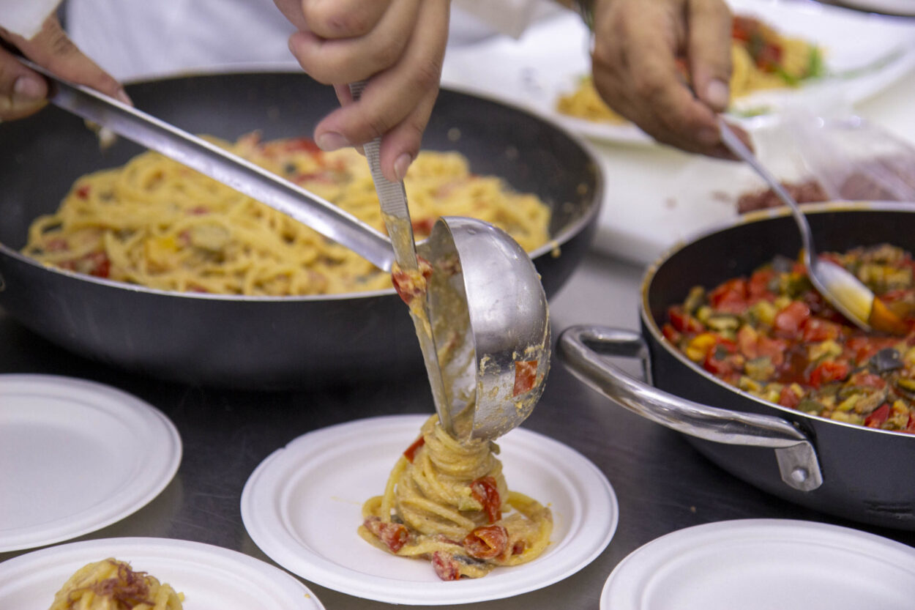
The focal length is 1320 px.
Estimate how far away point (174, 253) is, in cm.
81.5
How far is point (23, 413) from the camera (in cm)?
66.9
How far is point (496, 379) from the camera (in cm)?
56.3
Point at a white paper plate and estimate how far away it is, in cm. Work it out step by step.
Location: (359, 470)
Endpoints: (241, 508), (618, 517)
Size in pixels = √((618 − 241)² + (517 − 508)²) = 377 px
Actual size ≈ 17.4 cm
Distance from the camera = focal length × actual size / size in pixels = 1320 × 17.4 / 377 = 60.9 cm
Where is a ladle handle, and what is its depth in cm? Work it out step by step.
Location: (222, 168)
Endpoints: (22, 61), (392, 253)
Size in pixels = √((392 − 22)² + (253 − 61)²) = 417 px
Actual size ≈ 20.0 cm
Distance from the camera = focal length × actual size / size in pixels = 1320 × 20.0 / 417 = 63.3 cm
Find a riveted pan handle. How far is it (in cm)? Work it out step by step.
Location: (683, 410)
Endpoints: (560, 340), (822, 474)
Size in pixels = √((822 − 560)² + (474 − 340)²) = 294 px
Actual size ≈ 13.0 cm
Distance from the camera = focal length × actual size / size in pixels = 1320 × 13.0 / 294 = 58.4 cm
